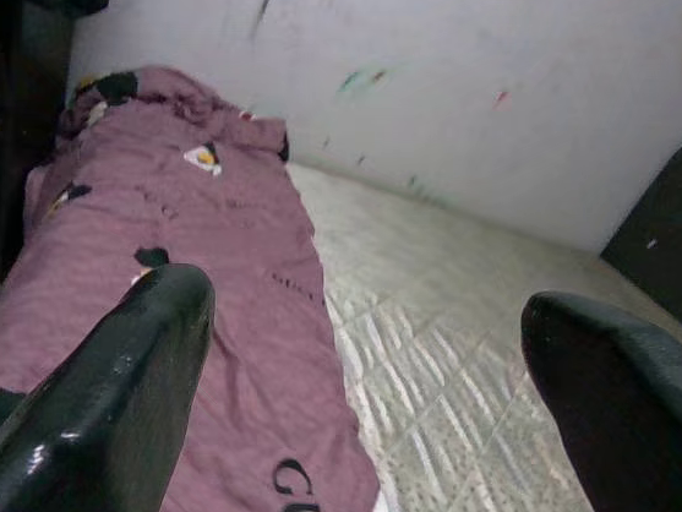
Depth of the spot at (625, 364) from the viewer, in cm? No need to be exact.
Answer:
7 cm.
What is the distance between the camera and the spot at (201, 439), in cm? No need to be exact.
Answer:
50 cm.
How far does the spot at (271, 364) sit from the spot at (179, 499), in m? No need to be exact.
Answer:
0.22 m.
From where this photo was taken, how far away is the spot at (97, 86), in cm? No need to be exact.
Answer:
116 cm.
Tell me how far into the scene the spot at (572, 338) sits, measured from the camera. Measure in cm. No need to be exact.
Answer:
9 cm.
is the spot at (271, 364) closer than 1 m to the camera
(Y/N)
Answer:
Y.
